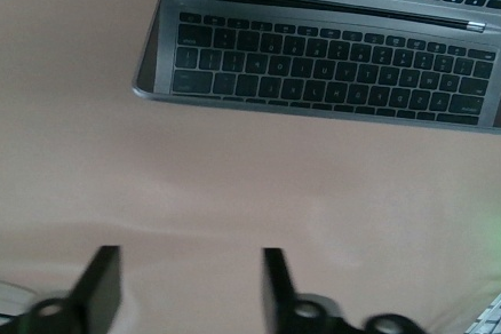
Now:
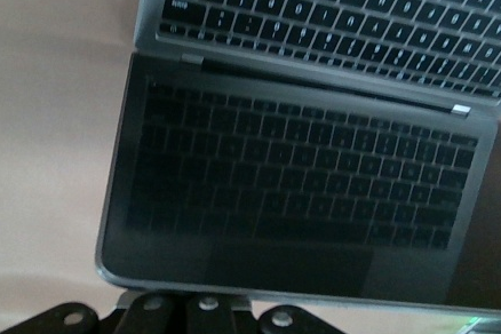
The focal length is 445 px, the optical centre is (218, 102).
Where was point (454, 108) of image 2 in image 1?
[469, 23]
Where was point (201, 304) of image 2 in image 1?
on the gripper
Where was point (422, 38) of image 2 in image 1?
out of view
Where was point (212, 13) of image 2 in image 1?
out of view
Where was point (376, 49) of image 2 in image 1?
out of view
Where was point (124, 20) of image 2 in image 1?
out of view
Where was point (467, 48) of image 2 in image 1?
out of view
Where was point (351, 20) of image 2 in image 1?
out of view
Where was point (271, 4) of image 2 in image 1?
out of view
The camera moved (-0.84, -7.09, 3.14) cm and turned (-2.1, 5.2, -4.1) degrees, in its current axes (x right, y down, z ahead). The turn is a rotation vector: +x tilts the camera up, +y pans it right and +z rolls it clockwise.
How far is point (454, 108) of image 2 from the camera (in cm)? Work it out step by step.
Match in image 1: (469, 23)
Lens distortion: small
With the camera's turn undone = (469, 23) rotated by (2.1, -5.2, 4.1) degrees = (425, 26)
Parallax in y = 26 − 108 = -82 px
Pixels from centre = 26 − 102 = -76 px
Depth = (focal length × move down − pixels from centre × move ahead) ÷ parallax = (445 × (-7.09) − (-76) × 3.14) ÷ (-82) = (-3155.05 − (-238.64)) ÷ (-82) = -2916.41 ÷ (-82) = 35.6 cm
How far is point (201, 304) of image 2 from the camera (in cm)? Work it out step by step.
Match in image 1: it moves with the camera, so can't triangulate
Depth by eye ≈ 11.7 cm
